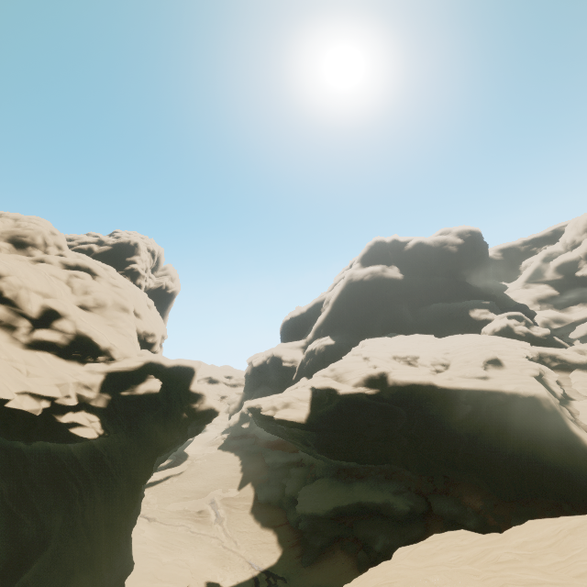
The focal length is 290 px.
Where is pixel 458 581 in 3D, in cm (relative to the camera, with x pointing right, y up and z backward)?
(398, -697, -709)

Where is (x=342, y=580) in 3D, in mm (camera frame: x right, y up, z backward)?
(4723, -27588, -28250)

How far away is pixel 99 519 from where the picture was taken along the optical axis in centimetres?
1958

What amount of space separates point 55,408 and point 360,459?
98.5 feet

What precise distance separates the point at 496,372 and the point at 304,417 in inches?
822

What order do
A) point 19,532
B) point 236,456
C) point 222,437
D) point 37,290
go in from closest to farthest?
point 19,532
point 37,290
point 236,456
point 222,437

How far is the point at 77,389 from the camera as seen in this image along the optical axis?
68.3 feet

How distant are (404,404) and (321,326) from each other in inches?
1691

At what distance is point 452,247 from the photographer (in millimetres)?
75438

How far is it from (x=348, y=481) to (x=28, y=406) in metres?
35.4

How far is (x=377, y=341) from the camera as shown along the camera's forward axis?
45.8 meters

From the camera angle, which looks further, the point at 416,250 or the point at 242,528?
the point at 416,250

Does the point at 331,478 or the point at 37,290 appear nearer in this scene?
the point at 37,290

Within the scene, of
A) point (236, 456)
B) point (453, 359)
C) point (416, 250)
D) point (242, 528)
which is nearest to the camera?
point (453, 359)

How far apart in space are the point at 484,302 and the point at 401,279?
1755 cm

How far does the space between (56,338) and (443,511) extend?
1478 inches

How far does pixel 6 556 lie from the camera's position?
14.8 metres

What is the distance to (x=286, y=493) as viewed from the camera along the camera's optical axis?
1629 inches

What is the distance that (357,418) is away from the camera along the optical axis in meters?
32.1

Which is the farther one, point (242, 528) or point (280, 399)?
point (242, 528)

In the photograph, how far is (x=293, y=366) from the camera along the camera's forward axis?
6700 cm

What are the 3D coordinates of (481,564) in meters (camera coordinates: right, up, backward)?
(7.07, -10.17, -11.01)

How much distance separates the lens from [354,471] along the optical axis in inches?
1543
